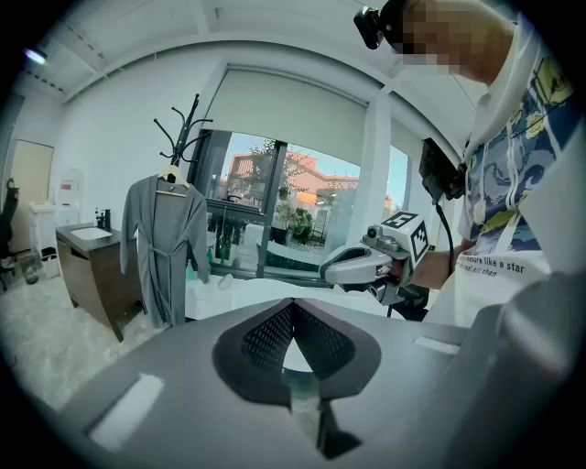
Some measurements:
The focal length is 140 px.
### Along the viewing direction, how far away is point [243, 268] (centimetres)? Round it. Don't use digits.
One hundred twenty-eight centimetres.

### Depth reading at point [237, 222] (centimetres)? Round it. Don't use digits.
One hundred twenty centimetres.

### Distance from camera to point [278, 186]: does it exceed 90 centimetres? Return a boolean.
True

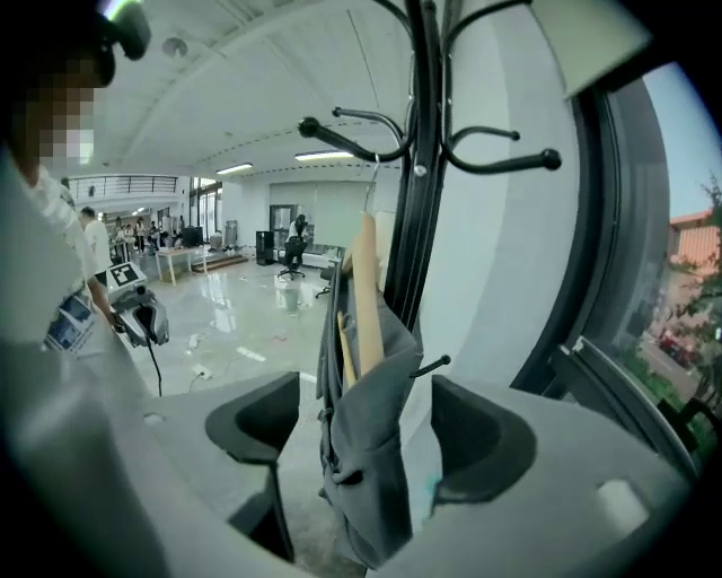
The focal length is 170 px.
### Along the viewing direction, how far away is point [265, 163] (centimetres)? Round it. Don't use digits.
Three hundred twenty-seven centimetres.

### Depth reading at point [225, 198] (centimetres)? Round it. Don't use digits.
Four hundred forty centimetres.

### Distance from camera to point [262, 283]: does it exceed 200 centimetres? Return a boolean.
True

